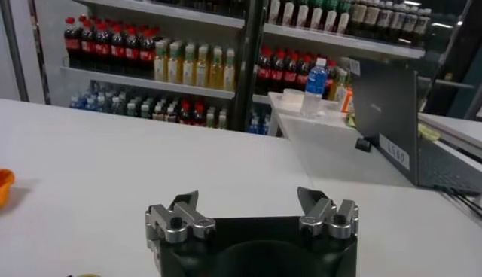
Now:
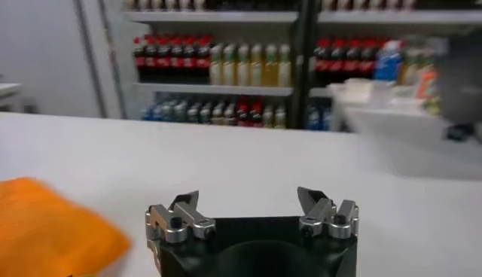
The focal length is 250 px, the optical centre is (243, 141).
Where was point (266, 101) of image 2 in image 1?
[209, 103]
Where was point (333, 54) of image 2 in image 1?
[276, 64]
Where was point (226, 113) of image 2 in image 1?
[168, 110]
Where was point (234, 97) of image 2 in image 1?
[177, 95]
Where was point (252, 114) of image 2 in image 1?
[195, 114]
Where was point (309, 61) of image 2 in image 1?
[253, 68]
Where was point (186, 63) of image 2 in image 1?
[128, 54]
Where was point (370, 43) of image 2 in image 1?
[308, 58]
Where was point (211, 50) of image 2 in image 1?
[156, 44]
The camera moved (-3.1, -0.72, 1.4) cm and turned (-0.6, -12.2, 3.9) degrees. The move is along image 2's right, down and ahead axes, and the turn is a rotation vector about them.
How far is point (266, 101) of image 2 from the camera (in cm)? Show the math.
Same point in image 1: (209, 103)
Lens distortion: small
Without the rotation = (209, 103) rotated by (0.6, 12.2, -3.9) degrees = (260, 101)
Parallax in x = 260 - 266 = -6 px, too small to triangulate
Depth by eye ≈ 151.5 cm
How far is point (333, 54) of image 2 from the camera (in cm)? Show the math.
Same point in image 1: (276, 64)
Lens distortion: small
Without the rotation = (276, 64) rotated by (0.6, 12.2, -3.9) degrees = (327, 53)
Parallax in x = 327 - 333 = -6 px, too small to triangulate
Depth by eye ≈ 122.0 cm
